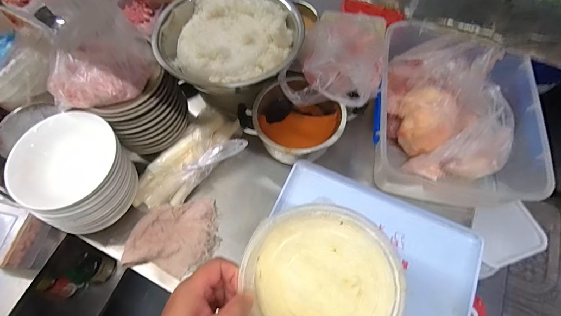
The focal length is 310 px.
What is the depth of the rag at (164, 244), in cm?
68.3
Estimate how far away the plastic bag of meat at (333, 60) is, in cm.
67.9
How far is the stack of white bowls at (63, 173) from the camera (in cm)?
63.7
